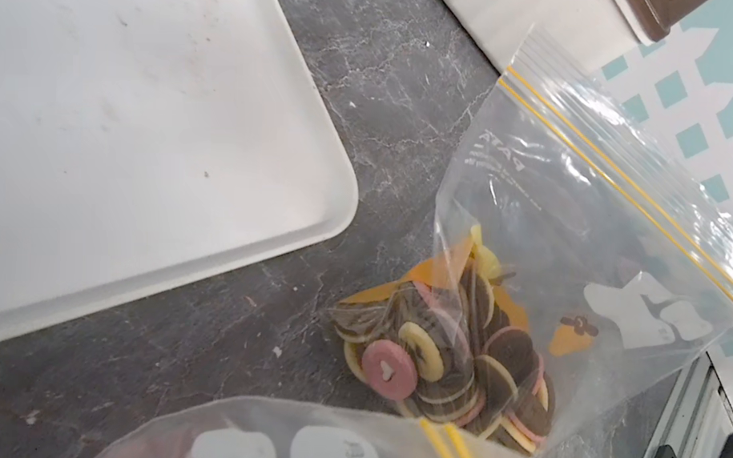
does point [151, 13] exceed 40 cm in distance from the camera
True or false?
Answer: False.
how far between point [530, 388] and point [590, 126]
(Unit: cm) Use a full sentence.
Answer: Point [590, 126] lies at a distance from point [530, 388] of about 14 cm.
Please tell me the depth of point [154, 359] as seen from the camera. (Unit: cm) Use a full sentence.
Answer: The z-distance from the camera to point [154, 359] is 24 cm.
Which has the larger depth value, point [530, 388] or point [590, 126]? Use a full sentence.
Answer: As for point [530, 388] and point [590, 126], the farther away is point [530, 388].
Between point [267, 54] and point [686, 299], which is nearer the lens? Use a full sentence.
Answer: Measured from the camera, the closer of point [686, 299] and point [267, 54] is point [686, 299].
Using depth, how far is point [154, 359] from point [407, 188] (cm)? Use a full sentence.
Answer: Point [154, 359] and point [407, 188] sit about 18 cm from each other.
